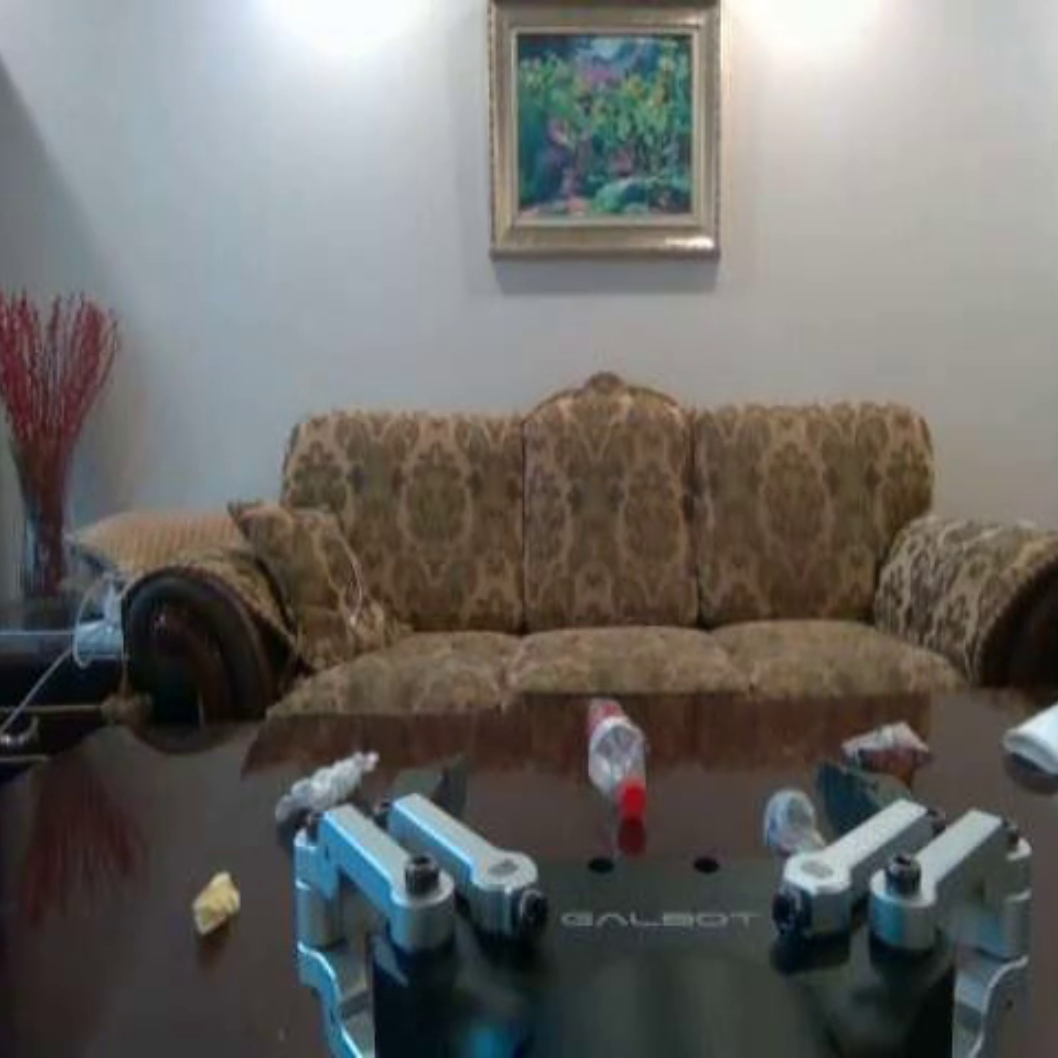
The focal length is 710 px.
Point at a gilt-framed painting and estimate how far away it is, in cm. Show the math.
Location: (605, 89)
Endpoints: (492, 127), (719, 127)
Size in the image = 719 − 492 = 227 px
True size ≈ 78.4 cm
Distance = focal length × true size ÷ size in the image = 710 × 78.4 ÷ 227 = 245.2 cm
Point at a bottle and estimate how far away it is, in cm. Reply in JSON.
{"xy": [616, 739], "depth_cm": 90.1}
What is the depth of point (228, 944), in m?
0.631
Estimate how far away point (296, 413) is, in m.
2.486
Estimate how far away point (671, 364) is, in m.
2.542
